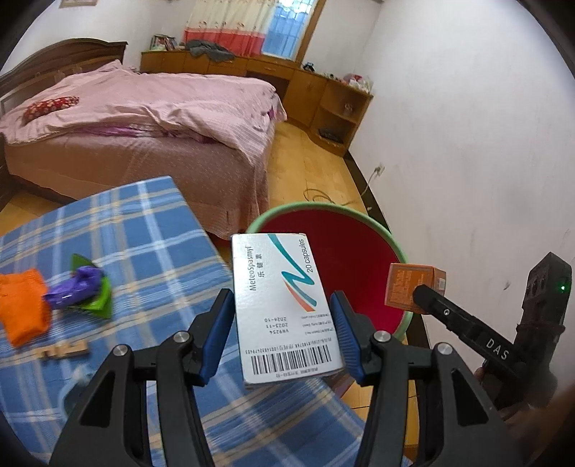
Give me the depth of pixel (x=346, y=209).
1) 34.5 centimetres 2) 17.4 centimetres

1

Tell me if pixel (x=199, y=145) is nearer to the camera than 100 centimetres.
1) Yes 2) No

1

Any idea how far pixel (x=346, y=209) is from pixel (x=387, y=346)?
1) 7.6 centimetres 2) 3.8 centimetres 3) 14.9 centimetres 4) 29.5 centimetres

4

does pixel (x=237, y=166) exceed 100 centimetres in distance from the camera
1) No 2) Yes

1

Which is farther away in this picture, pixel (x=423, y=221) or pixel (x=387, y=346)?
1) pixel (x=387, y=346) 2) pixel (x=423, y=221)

2

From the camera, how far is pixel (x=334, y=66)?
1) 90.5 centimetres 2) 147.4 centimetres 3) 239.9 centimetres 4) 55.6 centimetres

3

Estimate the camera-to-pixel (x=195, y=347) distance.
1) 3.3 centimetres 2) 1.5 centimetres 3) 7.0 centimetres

3

